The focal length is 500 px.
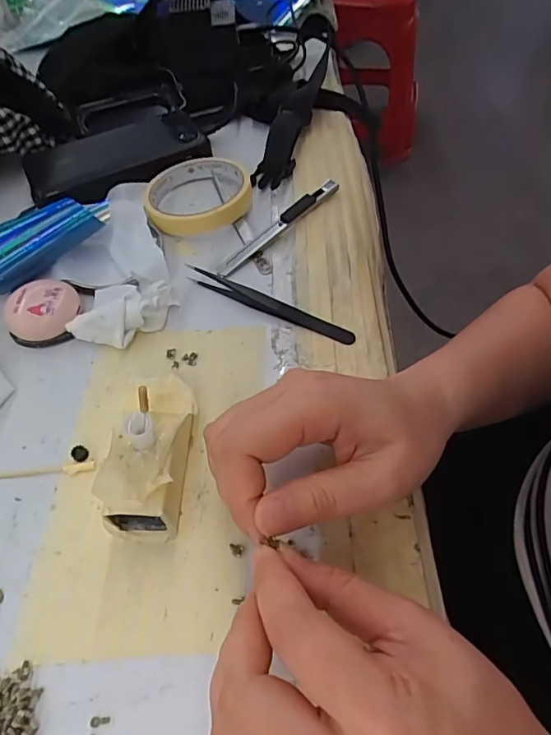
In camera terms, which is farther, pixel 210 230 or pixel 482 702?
pixel 210 230

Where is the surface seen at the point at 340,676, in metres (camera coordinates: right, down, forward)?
(0.019, 0.091, 0.146)

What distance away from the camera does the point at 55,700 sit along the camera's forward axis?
21.9 centimetres

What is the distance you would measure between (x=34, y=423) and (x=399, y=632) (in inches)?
9.24

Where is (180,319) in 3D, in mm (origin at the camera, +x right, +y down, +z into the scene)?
(-67, -34, 347)

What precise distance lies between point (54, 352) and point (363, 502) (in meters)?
0.236

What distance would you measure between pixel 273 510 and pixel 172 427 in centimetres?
8.7

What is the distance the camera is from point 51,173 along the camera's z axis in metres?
0.425

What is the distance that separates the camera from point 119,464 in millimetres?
247

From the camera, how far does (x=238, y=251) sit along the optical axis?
0.381 metres

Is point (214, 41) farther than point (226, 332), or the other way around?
point (214, 41)

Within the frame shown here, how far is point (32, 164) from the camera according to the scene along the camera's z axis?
43.8 centimetres

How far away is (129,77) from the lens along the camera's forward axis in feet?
1.668

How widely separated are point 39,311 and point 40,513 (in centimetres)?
13.3

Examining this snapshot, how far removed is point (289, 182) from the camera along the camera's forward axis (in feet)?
1.427

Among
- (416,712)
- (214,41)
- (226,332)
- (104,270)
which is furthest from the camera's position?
(214,41)

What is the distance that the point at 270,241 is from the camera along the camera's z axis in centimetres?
38.3

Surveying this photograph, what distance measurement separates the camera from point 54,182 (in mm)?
417

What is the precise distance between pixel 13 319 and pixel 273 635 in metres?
0.270

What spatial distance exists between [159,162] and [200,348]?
19.8 cm

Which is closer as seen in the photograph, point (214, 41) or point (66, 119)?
point (66, 119)

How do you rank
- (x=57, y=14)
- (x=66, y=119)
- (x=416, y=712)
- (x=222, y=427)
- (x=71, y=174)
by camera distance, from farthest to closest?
(x=57, y=14), (x=66, y=119), (x=71, y=174), (x=222, y=427), (x=416, y=712)

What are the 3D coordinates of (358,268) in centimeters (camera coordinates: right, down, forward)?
(6.1, -7.4, 36.8)
